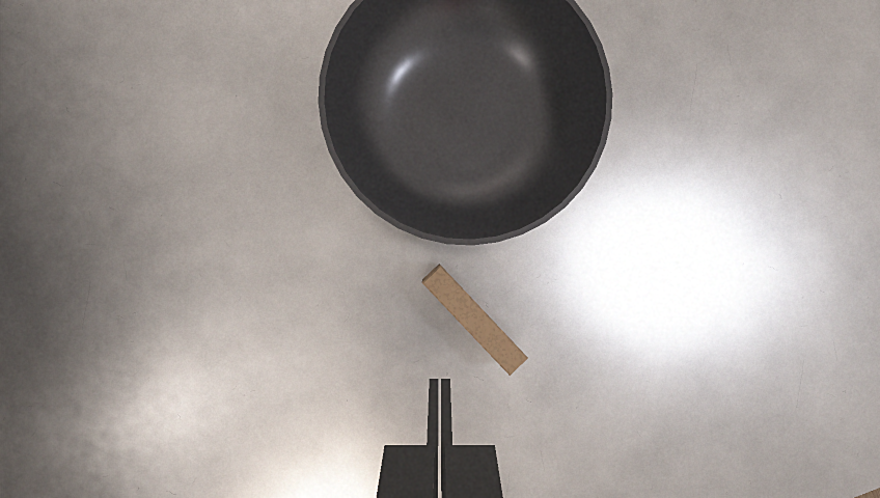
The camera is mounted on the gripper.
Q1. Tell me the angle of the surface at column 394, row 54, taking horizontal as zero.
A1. 41 deg

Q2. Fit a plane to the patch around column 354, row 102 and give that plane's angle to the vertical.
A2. 39 deg

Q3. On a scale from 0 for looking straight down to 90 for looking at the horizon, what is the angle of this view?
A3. 2 deg

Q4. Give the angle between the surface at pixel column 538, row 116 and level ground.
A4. 32 deg

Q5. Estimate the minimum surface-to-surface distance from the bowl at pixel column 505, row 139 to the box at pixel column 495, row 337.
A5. 1.4 centimetres

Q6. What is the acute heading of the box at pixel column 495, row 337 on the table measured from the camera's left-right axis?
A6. 47 deg

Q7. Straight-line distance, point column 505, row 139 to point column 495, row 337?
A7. 11.5 centimetres

